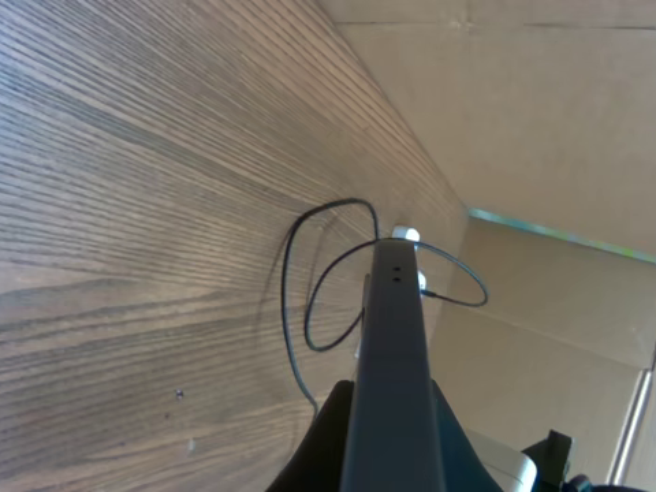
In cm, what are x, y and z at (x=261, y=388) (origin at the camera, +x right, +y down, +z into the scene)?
(-6.7, 14.7, 46.5)

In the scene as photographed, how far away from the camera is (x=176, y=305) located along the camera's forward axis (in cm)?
33.9

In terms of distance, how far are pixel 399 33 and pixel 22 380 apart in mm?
376

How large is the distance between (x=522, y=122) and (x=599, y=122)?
0.082 m

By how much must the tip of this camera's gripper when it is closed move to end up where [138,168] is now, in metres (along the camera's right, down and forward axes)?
(-0.124, -0.081, 0.190)

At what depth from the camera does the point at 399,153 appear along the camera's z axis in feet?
1.981

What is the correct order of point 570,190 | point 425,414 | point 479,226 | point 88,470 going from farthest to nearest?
point 479,226
point 570,190
point 88,470
point 425,414

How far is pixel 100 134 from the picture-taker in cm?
25.9

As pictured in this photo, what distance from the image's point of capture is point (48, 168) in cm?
24.2

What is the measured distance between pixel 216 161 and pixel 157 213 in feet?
0.193

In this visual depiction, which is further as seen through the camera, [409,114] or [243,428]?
[409,114]

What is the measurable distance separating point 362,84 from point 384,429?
455mm

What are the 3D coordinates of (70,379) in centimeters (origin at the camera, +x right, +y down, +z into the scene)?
(-15.5, 8.1, 28.3)

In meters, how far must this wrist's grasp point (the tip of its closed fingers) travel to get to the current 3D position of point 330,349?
0.493

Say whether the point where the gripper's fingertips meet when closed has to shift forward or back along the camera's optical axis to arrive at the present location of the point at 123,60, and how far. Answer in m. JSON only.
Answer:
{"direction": "forward", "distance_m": 0.164}

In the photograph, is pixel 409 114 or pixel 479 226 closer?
pixel 409 114

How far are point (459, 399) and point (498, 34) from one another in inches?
33.03

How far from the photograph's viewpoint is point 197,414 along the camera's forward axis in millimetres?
391

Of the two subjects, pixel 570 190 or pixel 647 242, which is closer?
pixel 570 190

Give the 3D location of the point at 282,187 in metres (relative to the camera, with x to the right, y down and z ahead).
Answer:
(-0.040, -0.052, 0.407)

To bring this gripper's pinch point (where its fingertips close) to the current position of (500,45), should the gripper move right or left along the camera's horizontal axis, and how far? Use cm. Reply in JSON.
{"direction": "right", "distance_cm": 13.7}

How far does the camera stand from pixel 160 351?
0.338 metres

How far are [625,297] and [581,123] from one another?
0.598 m

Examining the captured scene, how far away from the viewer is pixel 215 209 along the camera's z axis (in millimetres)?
347

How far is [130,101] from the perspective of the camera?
268 mm

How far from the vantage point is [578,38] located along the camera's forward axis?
317 mm

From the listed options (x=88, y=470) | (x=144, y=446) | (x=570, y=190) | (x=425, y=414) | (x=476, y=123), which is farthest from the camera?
(x=570, y=190)
